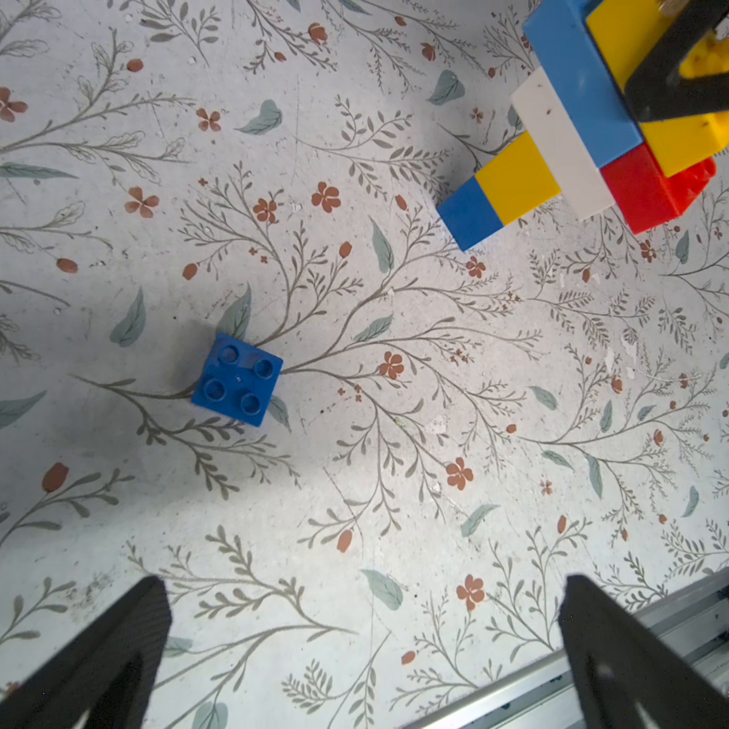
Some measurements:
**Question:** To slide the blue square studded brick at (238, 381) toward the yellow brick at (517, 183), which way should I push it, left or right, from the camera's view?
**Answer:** Right

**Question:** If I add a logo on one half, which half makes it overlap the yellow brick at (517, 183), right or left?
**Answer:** Right

